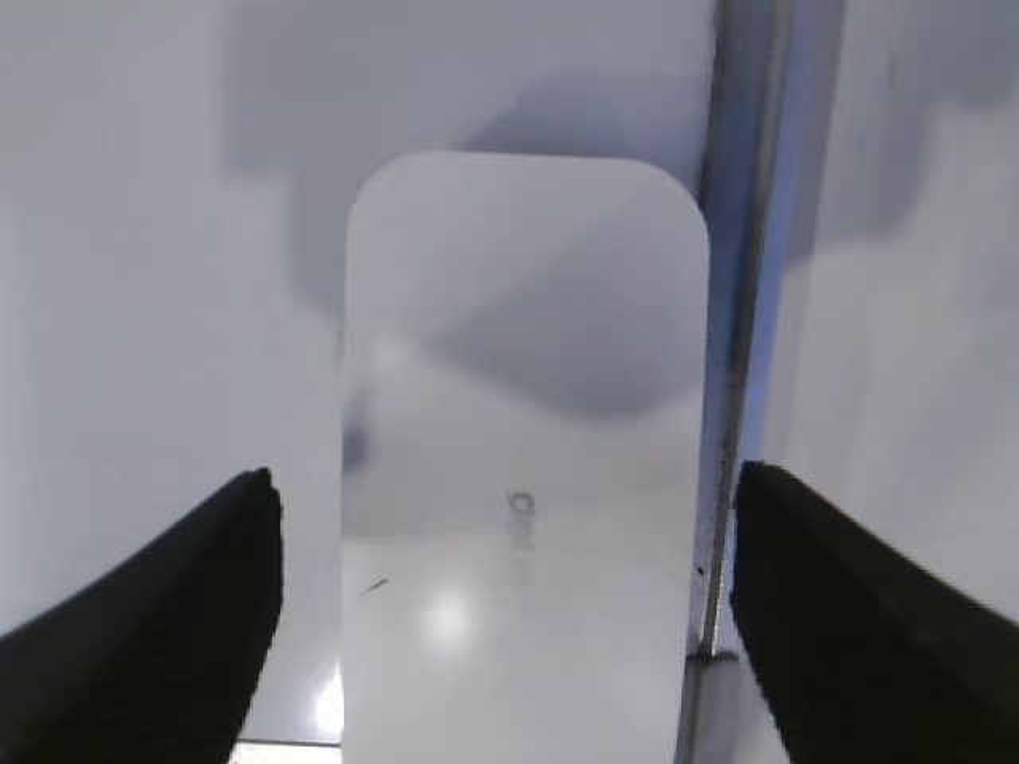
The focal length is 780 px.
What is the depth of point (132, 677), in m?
0.075
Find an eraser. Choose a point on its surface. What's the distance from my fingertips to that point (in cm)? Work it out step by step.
Where the fingertips would meet: pixel (505, 516), depth ≈ 12.1 cm
Eraser: pixel (526, 476), depth ≈ 13.7 cm
Forward = object depth - fingertip depth = 13.7 - 12.1 = 1.6 cm
Right of the fingertips ≈ 0.3 cm
Down from the fingertips ≈ -0.4 cm
Distance = √(forward² + right² + down²) = √(1.6² + 0.3² + (-0.4)²) = 1.7 cm
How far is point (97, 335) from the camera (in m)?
0.166
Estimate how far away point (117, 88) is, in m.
0.157
